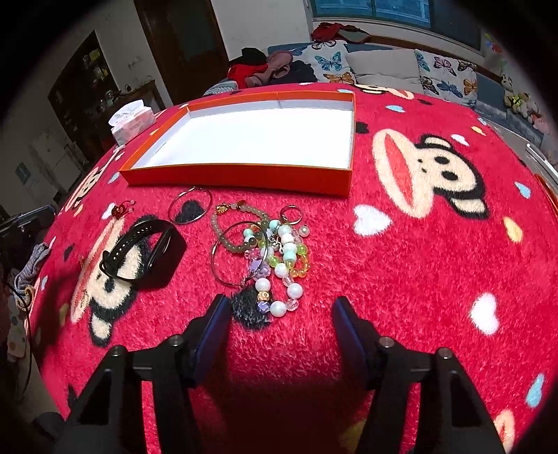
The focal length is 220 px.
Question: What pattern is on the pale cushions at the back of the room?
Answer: Butterflies

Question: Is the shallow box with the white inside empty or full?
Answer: It is empty.

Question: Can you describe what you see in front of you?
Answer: Your black gripper fingers are over a table with a red fuzzy cover, where a pile of beaded bracelets and bangles lies near a black band and a shallow box with a white inside.

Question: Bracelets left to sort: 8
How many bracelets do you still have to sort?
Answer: 8 bracelets

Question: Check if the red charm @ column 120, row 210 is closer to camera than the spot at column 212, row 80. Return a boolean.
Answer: true

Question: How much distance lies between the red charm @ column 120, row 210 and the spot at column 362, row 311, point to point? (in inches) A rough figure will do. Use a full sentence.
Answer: The red charm @ column 120, row 210 and the spot at column 362, row 311 are 11 inches apart.

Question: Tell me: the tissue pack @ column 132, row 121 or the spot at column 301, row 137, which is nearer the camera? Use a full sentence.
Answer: Between the spot at column 301, row 137 and the tissue pack @ column 132, row 121, the nearer to the camera turns out to be the spot at column 301, row 137.

